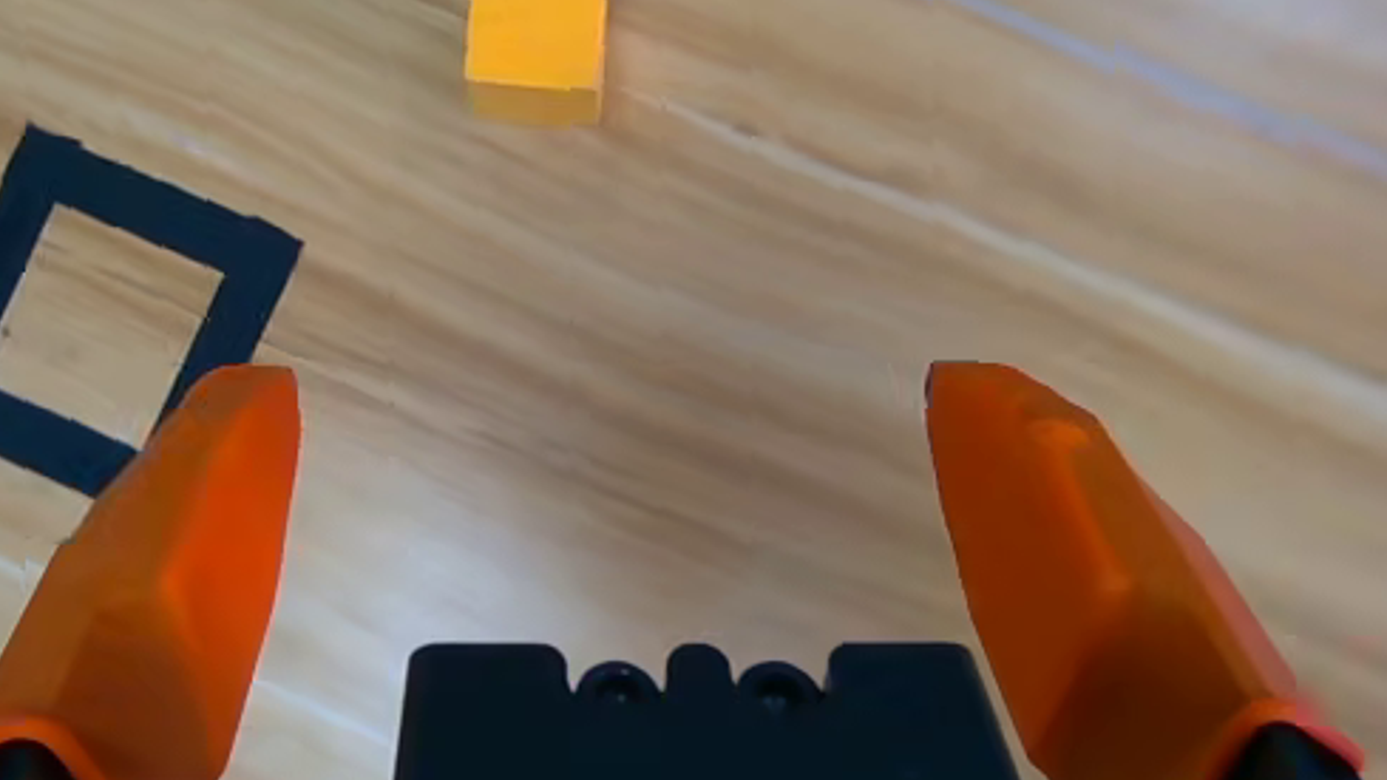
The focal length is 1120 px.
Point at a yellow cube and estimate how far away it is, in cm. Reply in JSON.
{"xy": [534, 29], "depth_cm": 32.1}
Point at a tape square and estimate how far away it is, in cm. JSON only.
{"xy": [100, 307], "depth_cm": 35.9}
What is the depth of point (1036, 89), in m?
0.352
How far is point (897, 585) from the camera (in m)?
0.339
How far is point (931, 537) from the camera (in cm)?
34.0
